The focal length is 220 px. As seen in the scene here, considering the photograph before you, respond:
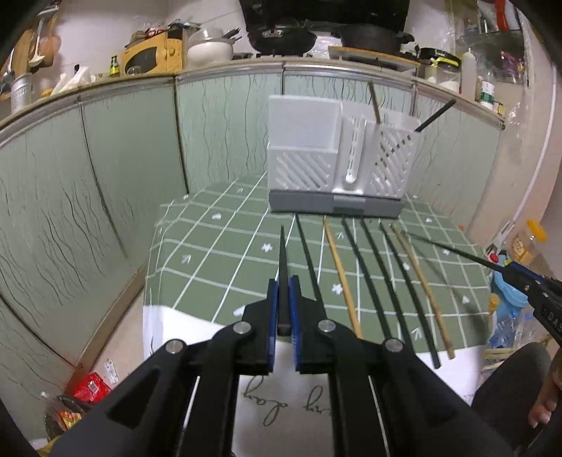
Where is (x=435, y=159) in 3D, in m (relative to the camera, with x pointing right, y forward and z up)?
(0.561, 0.605, 0.268)

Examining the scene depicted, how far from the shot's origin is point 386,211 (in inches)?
13.45

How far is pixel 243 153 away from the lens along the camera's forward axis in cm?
79.0

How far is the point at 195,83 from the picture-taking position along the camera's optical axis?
0.639 meters

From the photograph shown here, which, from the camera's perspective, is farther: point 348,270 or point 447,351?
point 348,270

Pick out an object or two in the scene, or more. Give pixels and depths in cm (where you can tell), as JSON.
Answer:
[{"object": "red packet", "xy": [91, 387]}, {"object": "black chopstick", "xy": [283, 260]}, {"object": "grey utensil holder", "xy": [337, 169], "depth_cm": 31.6}, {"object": "green checked tablecloth", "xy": [218, 267], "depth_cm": 25.7}]

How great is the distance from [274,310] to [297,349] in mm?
25

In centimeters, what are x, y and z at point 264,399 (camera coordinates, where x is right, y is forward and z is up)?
(-1.4, 13.8, -13.5)

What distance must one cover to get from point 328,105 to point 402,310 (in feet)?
0.939

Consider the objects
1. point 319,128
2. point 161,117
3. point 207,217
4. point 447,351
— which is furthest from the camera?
point 161,117

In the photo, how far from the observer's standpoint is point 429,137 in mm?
568

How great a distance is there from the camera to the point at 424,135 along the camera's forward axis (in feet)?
1.868

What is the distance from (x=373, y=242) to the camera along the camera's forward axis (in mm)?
296

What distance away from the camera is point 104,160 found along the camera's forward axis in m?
0.460

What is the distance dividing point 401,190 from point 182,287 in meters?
0.364

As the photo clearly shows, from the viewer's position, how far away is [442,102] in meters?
0.476

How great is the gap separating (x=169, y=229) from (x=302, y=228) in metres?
0.211

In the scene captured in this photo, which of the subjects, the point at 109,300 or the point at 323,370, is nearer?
the point at 323,370
